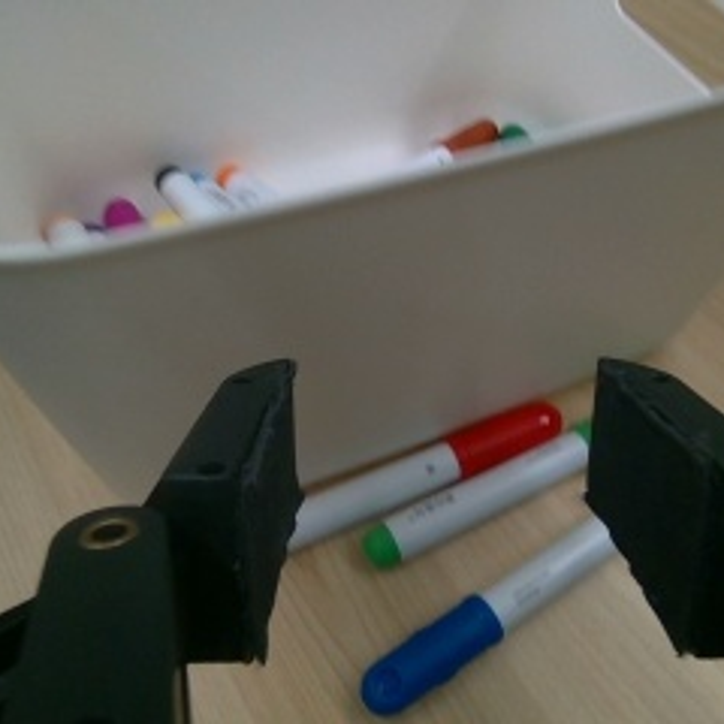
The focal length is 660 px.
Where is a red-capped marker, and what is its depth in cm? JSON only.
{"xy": [502, 435], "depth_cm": 24.0}
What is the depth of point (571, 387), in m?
0.270
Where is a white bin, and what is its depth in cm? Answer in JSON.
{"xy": [444, 285], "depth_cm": 15.5}
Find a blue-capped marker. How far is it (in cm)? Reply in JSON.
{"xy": [429, 656], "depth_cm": 19.8}
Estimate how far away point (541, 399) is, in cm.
26.3
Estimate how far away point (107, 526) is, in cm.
6.6
